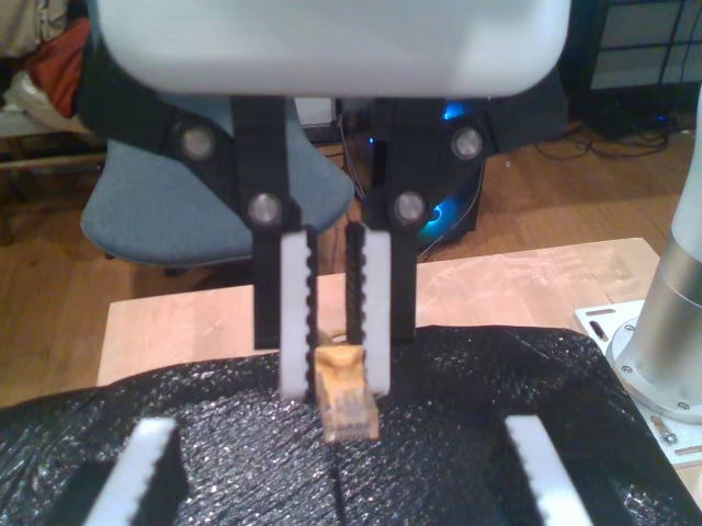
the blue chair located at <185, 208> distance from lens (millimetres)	1305
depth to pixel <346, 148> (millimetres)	2198
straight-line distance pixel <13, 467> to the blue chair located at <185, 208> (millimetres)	887
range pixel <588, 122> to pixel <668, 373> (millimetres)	2291
